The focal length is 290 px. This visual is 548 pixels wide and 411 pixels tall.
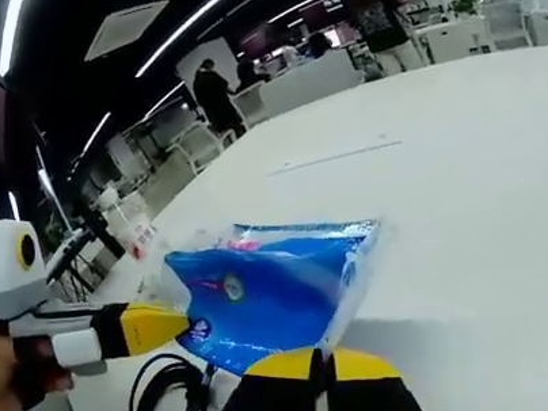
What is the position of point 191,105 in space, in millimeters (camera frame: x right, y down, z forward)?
(-1752, -2077, 5541)

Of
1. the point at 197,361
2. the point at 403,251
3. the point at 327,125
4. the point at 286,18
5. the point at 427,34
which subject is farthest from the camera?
the point at 286,18

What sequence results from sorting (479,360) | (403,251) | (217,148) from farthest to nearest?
(217,148), (403,251), (479,360)

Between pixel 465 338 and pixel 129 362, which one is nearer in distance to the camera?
pixel 465 338

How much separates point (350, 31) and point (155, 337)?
3569mm

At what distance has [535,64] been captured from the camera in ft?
1.356

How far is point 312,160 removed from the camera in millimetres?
533

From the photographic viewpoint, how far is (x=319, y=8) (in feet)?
9.153

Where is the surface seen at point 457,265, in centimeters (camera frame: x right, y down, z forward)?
(14.3, 4.6, 18.7)

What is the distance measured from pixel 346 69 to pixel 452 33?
209.8cm

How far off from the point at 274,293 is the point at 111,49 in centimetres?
407.2

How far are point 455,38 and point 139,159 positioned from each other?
18.306 ft

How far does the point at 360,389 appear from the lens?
2.75 inches

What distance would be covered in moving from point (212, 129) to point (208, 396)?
3.424 metres

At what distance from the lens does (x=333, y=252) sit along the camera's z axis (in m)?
0.130

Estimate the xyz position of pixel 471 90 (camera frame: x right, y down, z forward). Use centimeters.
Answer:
(39.3, -25.0, 45.2)

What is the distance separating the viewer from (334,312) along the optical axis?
12.2 centimetres

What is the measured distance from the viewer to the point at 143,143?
531.4 cm

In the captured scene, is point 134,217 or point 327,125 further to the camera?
point 327,125

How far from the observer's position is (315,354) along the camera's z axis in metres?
0.099

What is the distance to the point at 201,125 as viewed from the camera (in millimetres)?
3055

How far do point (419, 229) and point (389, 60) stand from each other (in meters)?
2.618

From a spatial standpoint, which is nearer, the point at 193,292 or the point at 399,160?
the point at 193,292
